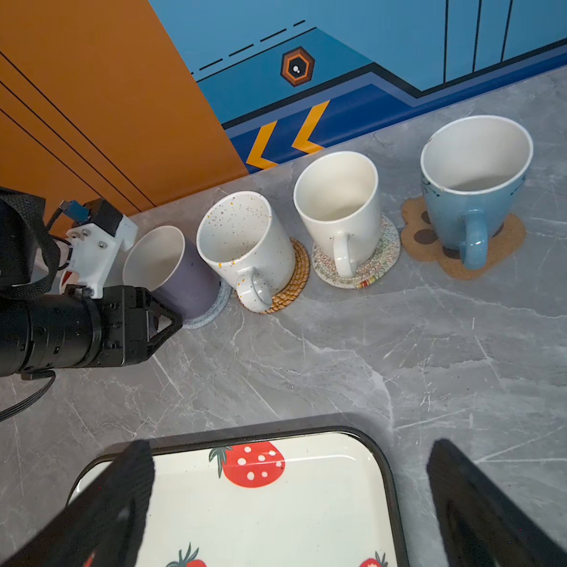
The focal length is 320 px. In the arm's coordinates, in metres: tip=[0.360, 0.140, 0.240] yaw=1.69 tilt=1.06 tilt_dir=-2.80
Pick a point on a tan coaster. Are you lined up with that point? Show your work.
Tan coaster: pixel (288, 294)
Going straight down, the gripper lands at: (383, 472)
Offset right in the picture ≈ -0.089 m
Offset up in the picture ≈ 0.178 m
Picture right, in the arm's axes = (cos(yaw), sin(yaw)) = (cos(1.69), sin(1.69)) = (-0.119, 0.993)
Picture up, in the arm's axes = (-sin(yaw), cos(yaw)) = (-0.993, -0.119)
Move = offset right × picture right + offset up × picture up = -0.089 × (-0.119, 0.993) + 0.178 × (-0.993, -0.119) = (-0.166, -0.110) m
New position = tip + move = (0.360, 0.140) + (-0.166, -0.110) = (0.194, 0.030) m
Length of the move = √((-0.166)² + (-0.110)²) = 0.199 m
Lined up (within 0.02 m)? 0.199 ≥ 0.02, so no
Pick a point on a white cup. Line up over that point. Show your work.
White cup: pixel (335, 192)
Going straight down, the gripper lands at: (383, 472)
Offset right in the picture ≈ -0.008 m
Offset up in the picture ≈ 0.246 m
Picture right, in the arm's axes = (cos(yaw), sin(yaw)) = (cos(1.69), sin(1.69)) = (-0.119, 0.993)
Picture up, in the arm's axes = (-sin(yaw), cos(yaw)) = (-0.993, -0.119)
Move = offset right × picture right + offset up × picture up = -0.008 × (-0.119, 0.993) + 0.246 × (-0.993, -0.119) = (-0.243, -0.037) m
New position = tip + move = (0.360, 0.140) + (-0.243, -0.037) = (0.117, 0.103) m
Length of the move = √((-0.243)² + (-0.037)²) = 0.246 m
Lined up already (within 0.02 m)? 0.246 ≥ 0.02, so no
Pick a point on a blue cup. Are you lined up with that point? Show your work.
Blue cup: pixel (477, 154)
Going straight down, the gripper lands at: (383, 472)
Offset right in the picture ≈ 0.128 m
Offset up in the picture ≈ 0.234 m
Picture right, in the arm's axes = (cos(yaw), sin(yaw)) = (cos(1.69), sin(1.69)) = (-0.119, 0.993)
Picture up, in the arm's axes = (-sin(yaw), cos(yaw)) = (-0.993, -0.119)
Move = offset right × picture right + offset up × picture up = 0.128 × (-0.119, 0.993) + 0.234 × (-0.993, -0.119) = (-0.248, 0.099) m
New position = tip + move = (0.360, 0.140) + (-0.248, 0.099) = (0.112, 0.239) m
Length of the move = √((-0.248)² + 0.099²) = 0.267 m
Lined up (within 0.02 m)? 0.267 ≥ 0.02, so no
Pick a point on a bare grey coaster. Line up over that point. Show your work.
Bare grey coaster: pixel (203, 320)
Going straight down, the gripper lands at: (383, 472)
Offset right in the picture ≈ -0.207 m
Offset up in the picture ≈ 0.163 m
Picture right, in the arm's axes = (cos(yaw), sin(yaw)) = (cos(1.69), sin(1.69)) = (-0.119, 0.993)
Picture up, in the arm's axes = (-sin(yaw), cos(yaw)) = (-0.993, -0.119)
Move = offset right × picture right + offset up × picture up = -0.207 × (-0.119, 0.993) + 0.163 × (-0.993, -0.119) = (-0.137, -0.225) m
New position = tip + move = (0.360, 0.140) + (-0.137, -0.225) = (0.223, -0.085) m
Length of the move = √((-0.137)² + (-0.225)²) = 0.263 m
Lined up already (within 0.02 m)? 0.263 ≥ 0.02, so no
